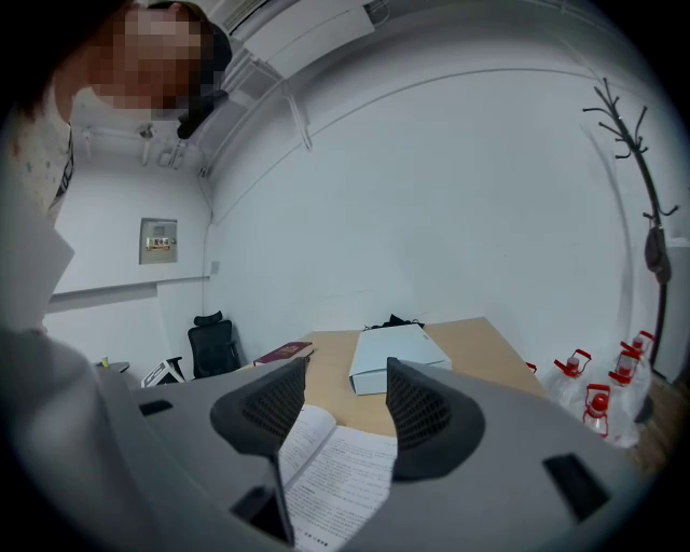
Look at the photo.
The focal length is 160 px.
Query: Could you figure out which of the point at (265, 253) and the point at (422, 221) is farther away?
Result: The point at (265, 253).
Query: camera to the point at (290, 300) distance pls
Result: 1.123 m.
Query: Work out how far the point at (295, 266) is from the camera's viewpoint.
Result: 1.071 m.
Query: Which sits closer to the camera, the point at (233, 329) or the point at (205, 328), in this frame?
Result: The point at (205, 328).
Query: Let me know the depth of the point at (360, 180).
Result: 0.809 m.
